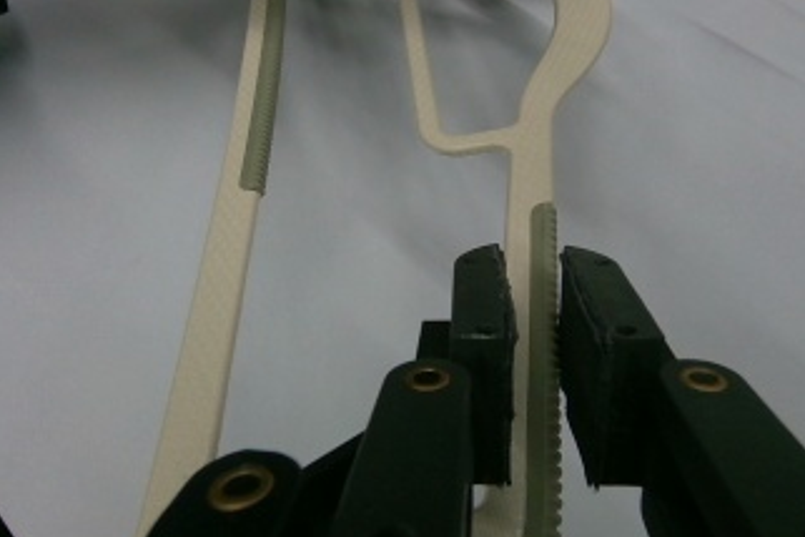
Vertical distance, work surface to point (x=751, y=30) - 0.0 inches.
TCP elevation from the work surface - 2.7 inches.
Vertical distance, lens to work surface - 6.8 inches.
